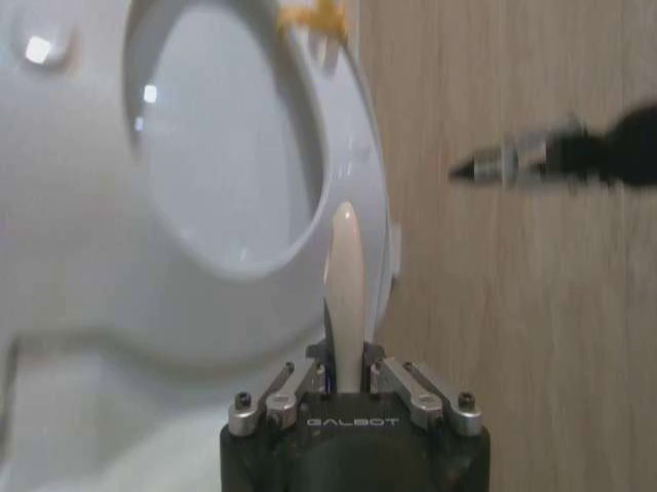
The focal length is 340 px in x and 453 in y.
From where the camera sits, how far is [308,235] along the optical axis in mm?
362

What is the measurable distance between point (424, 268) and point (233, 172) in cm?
47.0

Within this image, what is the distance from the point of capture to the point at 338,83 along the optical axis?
43.4 cm

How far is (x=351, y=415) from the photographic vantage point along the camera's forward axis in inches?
5.01

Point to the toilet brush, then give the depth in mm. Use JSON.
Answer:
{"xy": [343, 292], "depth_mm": 189}

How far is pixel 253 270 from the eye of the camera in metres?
0.334

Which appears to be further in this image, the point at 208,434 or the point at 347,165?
the point at 347,165

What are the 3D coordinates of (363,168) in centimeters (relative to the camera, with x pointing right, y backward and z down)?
(4.0, -41.1, -7.8)

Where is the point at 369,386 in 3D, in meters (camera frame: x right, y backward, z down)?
(0.020, -0.177, 0.053)

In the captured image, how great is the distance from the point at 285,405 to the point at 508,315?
569 millimetres

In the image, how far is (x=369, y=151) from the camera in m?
0.424

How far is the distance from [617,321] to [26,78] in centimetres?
67.4

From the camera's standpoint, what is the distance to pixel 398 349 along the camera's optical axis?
2.541ft

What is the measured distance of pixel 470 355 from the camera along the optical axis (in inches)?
25.03

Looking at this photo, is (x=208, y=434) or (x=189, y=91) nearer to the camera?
(x=208, y=434)

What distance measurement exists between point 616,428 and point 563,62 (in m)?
0.423

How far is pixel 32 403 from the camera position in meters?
0.237

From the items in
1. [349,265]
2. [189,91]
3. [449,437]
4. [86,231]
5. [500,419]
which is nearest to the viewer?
[449,437]
